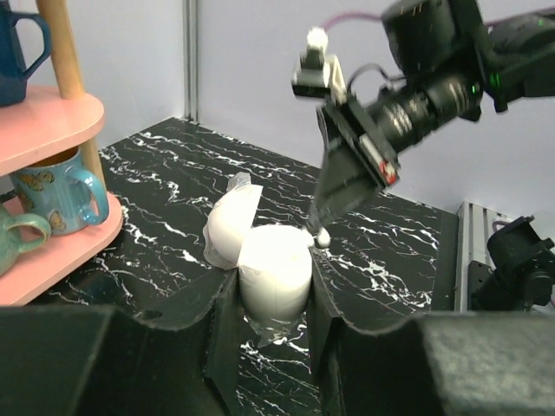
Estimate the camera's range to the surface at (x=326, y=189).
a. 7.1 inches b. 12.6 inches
b.
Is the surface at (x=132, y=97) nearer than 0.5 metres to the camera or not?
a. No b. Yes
a.
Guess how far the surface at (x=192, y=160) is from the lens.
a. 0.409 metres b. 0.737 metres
b.
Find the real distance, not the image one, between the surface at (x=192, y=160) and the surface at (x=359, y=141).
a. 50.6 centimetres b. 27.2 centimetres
a.
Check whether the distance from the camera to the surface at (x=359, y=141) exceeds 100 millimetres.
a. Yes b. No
a.
